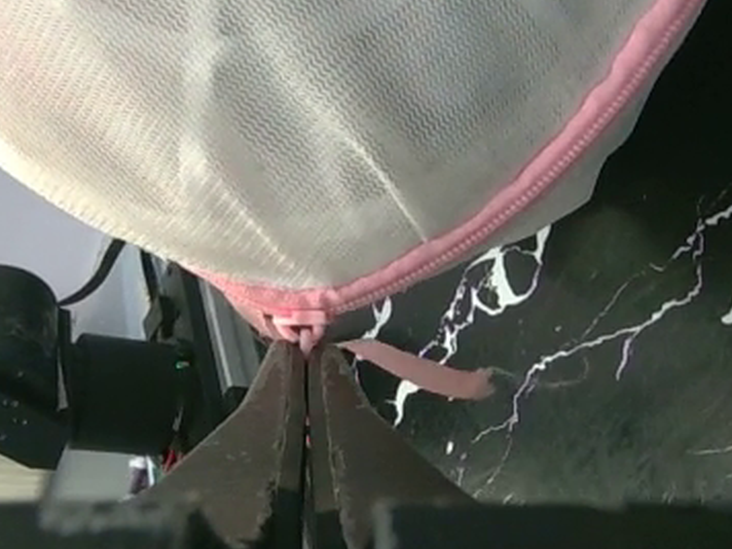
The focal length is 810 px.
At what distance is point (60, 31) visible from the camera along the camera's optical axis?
0.123 metres

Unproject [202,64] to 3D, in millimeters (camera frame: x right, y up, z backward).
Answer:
(-25, 32, -121)

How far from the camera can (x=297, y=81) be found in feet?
0.398

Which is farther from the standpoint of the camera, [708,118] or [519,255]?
[519,255]

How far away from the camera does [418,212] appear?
0.430 feet

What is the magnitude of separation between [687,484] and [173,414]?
11.73 inches

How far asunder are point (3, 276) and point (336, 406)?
337mm

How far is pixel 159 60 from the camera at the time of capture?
0.400 ft

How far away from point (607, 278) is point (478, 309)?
0.052 metres

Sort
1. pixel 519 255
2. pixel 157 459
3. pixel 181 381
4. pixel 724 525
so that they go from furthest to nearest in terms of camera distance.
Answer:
1. pixel 157 459
2. pixel 181 381
3. pixel 519 255
4. pixel 724 525

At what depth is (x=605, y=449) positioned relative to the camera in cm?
20.3

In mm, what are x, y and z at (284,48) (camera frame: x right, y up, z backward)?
(-12, 34, -120)

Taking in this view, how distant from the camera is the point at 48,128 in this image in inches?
5.05

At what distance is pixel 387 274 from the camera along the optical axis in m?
0.135

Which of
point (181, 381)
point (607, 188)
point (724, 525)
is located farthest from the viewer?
point (181, 381)

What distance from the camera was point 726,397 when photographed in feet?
0.583

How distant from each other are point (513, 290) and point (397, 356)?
57mm

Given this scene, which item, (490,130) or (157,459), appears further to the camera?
(157,459)

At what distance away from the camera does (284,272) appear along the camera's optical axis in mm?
134

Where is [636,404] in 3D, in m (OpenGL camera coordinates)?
(0.064, -0.031, -0.197)

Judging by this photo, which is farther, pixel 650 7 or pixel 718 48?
pixel 718 48

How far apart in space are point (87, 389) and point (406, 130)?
12.66 inches
